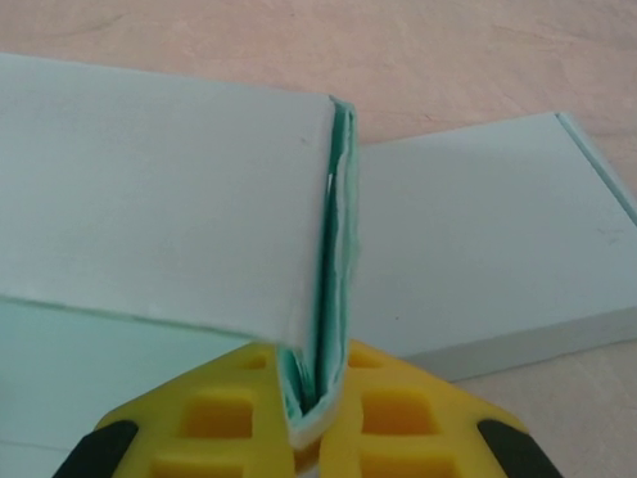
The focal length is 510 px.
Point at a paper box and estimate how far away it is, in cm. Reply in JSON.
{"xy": [513, 252], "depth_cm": 20.3}
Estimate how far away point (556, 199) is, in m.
0.22
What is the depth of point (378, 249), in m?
0.21
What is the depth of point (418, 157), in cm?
23.7
